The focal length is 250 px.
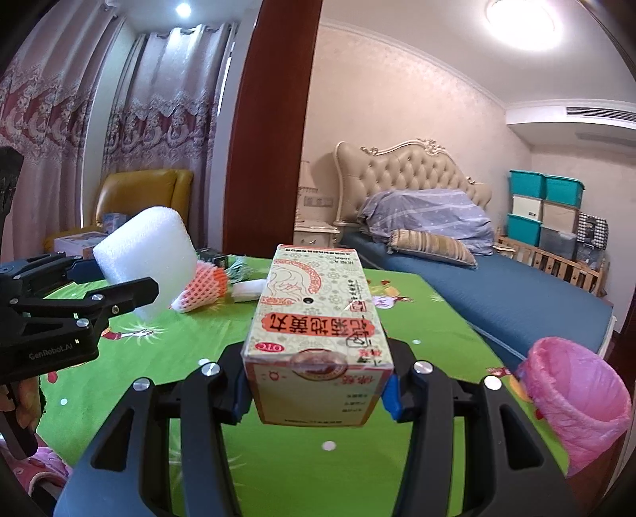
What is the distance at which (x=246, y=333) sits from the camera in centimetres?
31.2

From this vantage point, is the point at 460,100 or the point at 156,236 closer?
the point at 156,236

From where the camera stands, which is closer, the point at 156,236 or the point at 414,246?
the point at 156,236

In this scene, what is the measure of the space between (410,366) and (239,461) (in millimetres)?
159

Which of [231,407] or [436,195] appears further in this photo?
[436,195]

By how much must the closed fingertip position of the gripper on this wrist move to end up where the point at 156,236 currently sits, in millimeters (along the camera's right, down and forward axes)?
(-112, -55, 13)

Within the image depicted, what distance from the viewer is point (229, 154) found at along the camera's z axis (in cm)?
80.2

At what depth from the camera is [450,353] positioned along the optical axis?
29.4 centimetres

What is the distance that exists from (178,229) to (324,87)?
235.8 cm

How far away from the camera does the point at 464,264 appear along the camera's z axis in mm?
1273

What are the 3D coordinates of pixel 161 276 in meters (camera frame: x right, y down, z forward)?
(-0.107, 0.010, 0.144)

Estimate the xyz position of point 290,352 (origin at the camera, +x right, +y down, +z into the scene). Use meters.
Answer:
(-0.009, 0.031, 0.079)

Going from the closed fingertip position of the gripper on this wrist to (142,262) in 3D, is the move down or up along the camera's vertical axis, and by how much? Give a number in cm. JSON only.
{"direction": "up", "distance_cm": 3.6}

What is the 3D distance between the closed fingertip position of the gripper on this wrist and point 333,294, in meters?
0.03

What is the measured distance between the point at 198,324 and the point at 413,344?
30.5 cm

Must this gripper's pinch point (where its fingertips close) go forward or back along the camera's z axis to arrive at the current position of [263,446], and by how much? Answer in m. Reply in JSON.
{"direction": "forward", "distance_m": 0.025}

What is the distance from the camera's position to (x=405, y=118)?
6.936 ft

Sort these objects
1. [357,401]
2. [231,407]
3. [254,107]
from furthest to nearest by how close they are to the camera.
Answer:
[254,107]
[357,401]
[231,407]

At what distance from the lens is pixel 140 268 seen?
5.14 inches

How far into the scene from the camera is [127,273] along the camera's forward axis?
124mm

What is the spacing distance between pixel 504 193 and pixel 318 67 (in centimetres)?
293.9

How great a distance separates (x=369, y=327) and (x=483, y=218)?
2.31 metres

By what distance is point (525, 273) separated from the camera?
133.2 centimetres

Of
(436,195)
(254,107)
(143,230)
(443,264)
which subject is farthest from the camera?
(436,195)

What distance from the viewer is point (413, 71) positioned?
198.2 centimetres

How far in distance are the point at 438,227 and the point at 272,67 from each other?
1.60 m

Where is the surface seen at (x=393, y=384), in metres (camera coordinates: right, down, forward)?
(0.027, 0.043, 0.076)
